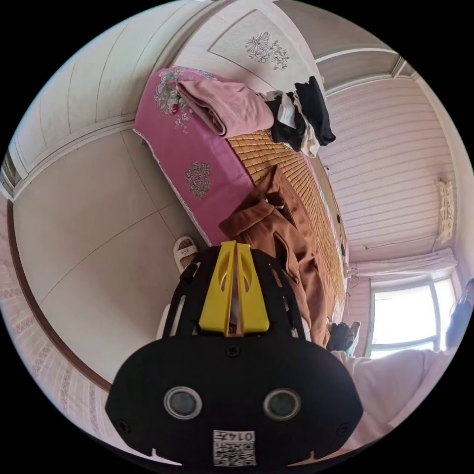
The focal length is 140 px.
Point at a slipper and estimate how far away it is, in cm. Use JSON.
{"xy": [191, 249], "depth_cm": 73.5}
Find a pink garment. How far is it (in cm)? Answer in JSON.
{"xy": [203, 170], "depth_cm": 39.9}
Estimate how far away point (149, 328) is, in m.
0.533
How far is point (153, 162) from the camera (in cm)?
66.3
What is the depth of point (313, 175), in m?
1.000
